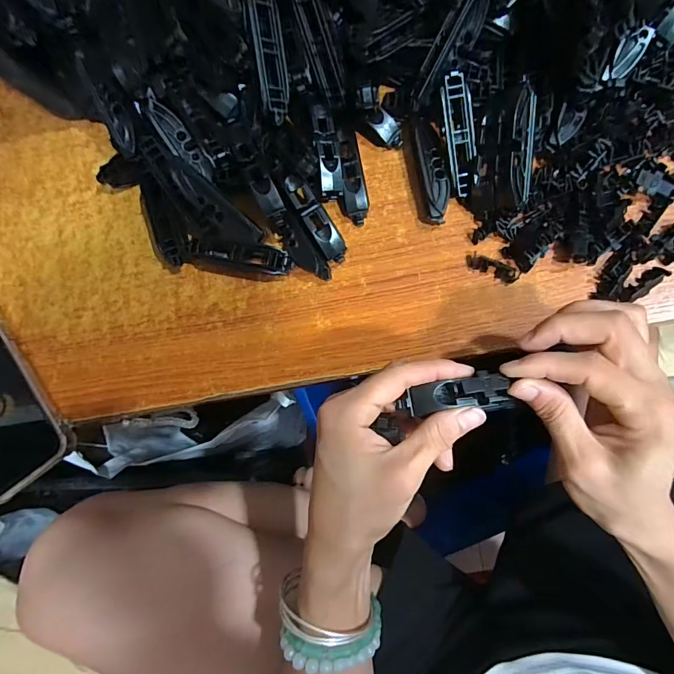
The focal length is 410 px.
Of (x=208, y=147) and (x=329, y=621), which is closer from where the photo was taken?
(x=329, y=621)

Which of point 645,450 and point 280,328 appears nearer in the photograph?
point 645,450

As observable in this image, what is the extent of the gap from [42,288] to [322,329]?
0.23 m

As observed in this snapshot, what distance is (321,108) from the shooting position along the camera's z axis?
289 millimetres

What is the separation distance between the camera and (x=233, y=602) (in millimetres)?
292

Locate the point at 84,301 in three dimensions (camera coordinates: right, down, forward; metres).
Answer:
(-0.196, -0.027, 0.348)

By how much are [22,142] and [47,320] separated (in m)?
0.15

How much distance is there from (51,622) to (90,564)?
0.04m

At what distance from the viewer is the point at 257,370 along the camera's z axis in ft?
1.01

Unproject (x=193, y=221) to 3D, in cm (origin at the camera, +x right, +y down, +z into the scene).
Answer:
(-10.2, -8.3, 31.3)

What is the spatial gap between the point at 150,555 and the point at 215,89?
325mm

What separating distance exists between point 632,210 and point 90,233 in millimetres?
410

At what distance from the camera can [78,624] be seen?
0.28 meters

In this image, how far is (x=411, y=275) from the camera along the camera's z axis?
29.1 cm

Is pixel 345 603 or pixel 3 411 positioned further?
pixel 3 411

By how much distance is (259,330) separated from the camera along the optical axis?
12.22 inches

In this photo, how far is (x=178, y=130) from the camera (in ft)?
1.01

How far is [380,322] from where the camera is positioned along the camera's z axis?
292mm

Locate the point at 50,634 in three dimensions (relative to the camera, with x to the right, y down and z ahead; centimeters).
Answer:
(-18.3, 19.3, 28.0)

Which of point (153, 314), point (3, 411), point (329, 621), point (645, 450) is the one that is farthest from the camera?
point (3, 411)

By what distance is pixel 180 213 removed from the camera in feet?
1.03

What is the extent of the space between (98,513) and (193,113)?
0.29 meters

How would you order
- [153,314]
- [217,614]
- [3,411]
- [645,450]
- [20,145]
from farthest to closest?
[3,411], [20,145], [153,314], [217,614], [645,450]
